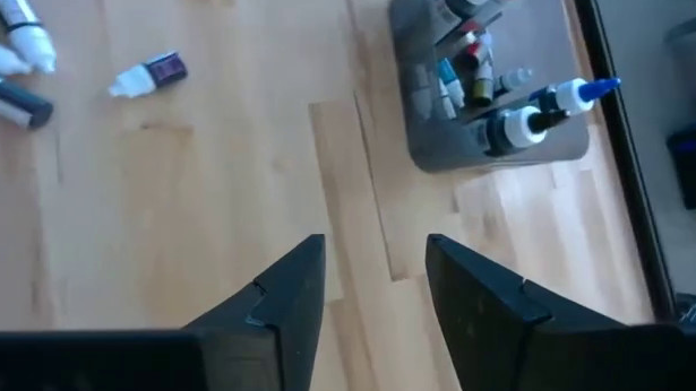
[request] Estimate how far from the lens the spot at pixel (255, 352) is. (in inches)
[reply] 1.8 inches.
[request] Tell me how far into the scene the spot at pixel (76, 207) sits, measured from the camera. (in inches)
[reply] 8.7 inches.
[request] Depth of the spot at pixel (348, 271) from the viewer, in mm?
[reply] 289 millimetres.
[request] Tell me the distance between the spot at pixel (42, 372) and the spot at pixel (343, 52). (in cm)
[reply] 31.7 centimetres.
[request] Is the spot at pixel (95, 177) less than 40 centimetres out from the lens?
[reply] Yes.
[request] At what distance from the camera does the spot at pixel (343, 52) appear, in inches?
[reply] 12.5 inches.
